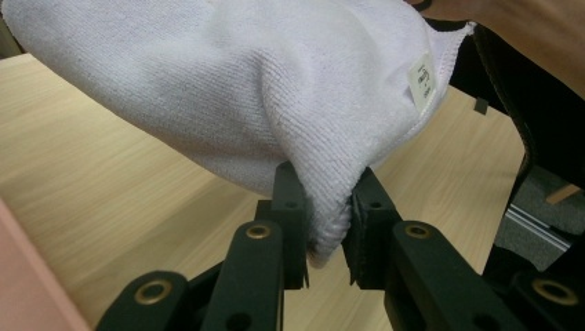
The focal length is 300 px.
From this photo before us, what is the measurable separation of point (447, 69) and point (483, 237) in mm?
275

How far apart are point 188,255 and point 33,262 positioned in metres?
0.120

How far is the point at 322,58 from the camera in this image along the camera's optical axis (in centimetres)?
10.2

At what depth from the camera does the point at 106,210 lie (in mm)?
284

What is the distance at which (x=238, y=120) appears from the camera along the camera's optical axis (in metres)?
0.100

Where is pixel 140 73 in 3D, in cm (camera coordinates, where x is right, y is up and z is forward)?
(-5.2, 3.1, 10.1)

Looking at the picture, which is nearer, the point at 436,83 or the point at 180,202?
the point at 436,83

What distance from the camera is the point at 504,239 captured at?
1.206 m

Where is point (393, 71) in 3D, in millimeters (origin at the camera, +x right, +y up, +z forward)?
(41, 38, 120)

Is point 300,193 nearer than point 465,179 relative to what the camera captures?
Yes

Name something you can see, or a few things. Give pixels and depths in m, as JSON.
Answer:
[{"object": "small label", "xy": [422, 77], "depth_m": 0.124}, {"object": "cloth", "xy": [228, 90], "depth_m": 0.096}]

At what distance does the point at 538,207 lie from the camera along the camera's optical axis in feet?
4.370

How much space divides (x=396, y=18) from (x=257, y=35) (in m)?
0.080

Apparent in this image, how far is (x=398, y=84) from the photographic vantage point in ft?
0.382

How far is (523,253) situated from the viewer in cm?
116.8

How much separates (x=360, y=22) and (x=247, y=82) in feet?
0.217

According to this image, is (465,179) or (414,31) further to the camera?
(465,179)

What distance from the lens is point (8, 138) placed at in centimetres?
31.5
